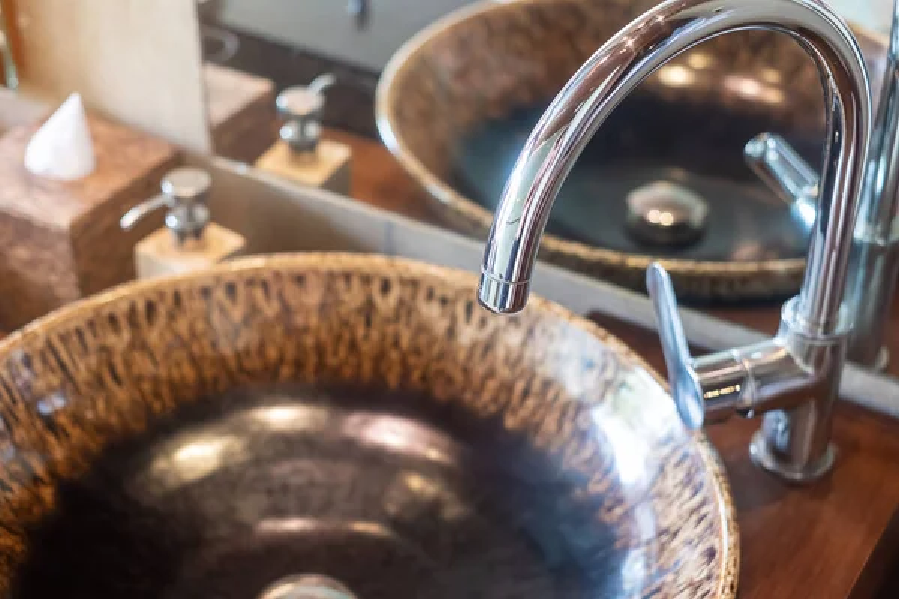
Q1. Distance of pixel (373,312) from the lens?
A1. about 102.8 cm

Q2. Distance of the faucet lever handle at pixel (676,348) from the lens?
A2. about 90.3 cm

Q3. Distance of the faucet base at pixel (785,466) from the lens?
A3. about 95.0 cm

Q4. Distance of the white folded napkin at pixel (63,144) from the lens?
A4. about 109.1 cm

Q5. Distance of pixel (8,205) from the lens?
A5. about 108.1 cm

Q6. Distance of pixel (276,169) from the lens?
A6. about 114.2 cm

